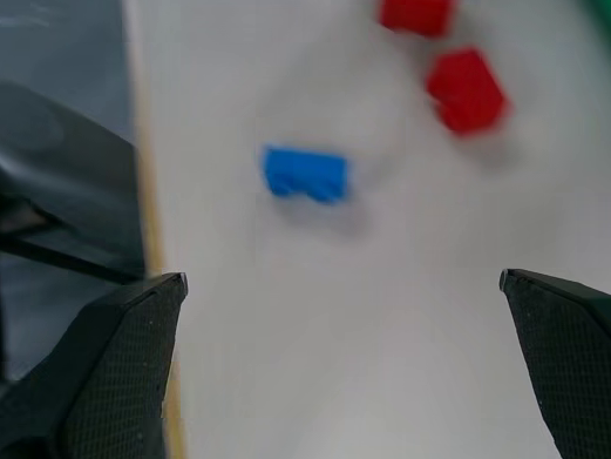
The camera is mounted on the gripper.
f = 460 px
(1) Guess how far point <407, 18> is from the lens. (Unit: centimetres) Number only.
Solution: 20.1
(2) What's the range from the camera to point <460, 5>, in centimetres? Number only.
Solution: 21.4
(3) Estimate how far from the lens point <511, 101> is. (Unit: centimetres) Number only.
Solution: 19.4
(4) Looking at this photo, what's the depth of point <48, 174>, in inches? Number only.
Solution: 14.3
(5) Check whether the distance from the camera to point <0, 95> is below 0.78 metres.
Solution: Yes
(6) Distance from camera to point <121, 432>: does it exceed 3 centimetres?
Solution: Yes
